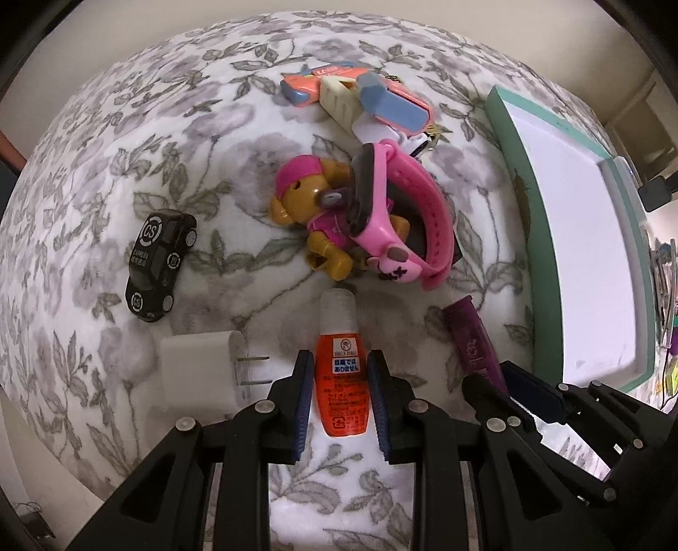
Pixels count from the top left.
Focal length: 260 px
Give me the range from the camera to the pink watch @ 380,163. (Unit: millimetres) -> About 92 millimetres.
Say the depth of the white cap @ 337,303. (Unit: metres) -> About 0.133 metres.
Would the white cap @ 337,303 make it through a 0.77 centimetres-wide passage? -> No.
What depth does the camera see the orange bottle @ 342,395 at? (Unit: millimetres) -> About 114 millimetres.
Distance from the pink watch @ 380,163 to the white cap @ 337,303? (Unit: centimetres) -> About 7.1 centimetres.
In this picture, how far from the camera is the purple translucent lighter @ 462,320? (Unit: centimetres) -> About 13.4 centimetres.
